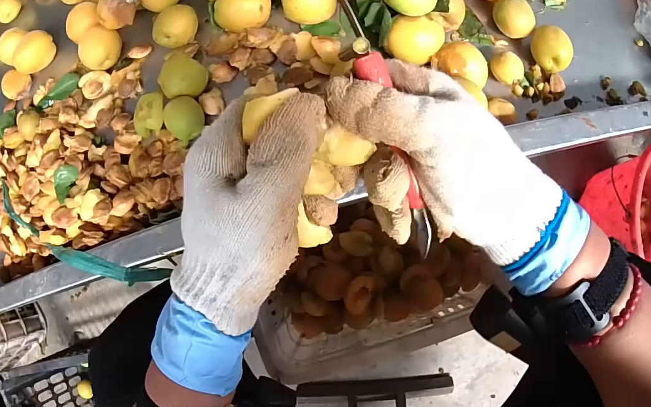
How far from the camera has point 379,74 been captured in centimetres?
20.3

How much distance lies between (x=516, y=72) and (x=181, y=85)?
0.307 m

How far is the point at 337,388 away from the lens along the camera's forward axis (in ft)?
2.285

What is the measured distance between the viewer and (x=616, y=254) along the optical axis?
18.5 cm

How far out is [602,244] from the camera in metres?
0.183

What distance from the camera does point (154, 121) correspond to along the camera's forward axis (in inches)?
13.15

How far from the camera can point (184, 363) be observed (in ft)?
0.639

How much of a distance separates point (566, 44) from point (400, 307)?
0.423 meters

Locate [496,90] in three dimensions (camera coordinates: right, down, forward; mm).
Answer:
(168, -116, 346)

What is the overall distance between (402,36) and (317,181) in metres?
0.184

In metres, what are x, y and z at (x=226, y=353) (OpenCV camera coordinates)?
(-0.057, 0.085, 0.204)

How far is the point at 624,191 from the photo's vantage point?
521mm

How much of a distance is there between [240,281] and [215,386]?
73 millimetres

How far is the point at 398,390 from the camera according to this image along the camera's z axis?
701 mm

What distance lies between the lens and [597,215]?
0.620 metres

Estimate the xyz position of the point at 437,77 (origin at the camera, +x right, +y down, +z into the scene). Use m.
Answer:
(0.063, -0.073, 0.206)
